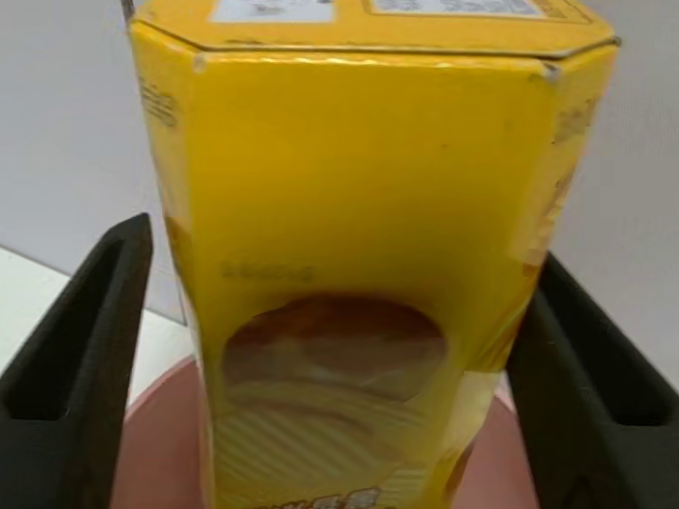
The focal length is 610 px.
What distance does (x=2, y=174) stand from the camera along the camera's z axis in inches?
11.64

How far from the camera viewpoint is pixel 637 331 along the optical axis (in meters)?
0.210

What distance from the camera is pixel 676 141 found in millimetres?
161

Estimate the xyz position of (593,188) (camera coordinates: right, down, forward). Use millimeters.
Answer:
(69, -18, 179)

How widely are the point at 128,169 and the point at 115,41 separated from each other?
6.2 cm

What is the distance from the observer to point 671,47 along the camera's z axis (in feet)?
0.478

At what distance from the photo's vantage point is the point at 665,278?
0.628 feet

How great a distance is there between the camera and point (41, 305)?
1.080 ft

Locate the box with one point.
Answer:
(366, 152)

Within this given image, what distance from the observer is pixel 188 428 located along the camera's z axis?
0.230 m

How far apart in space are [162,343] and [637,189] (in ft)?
0.771

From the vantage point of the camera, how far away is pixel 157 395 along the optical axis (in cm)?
21.6

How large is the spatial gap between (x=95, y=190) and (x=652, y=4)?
224mm

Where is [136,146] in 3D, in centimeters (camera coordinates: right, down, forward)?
(-8.2, -4.3, 23.7)
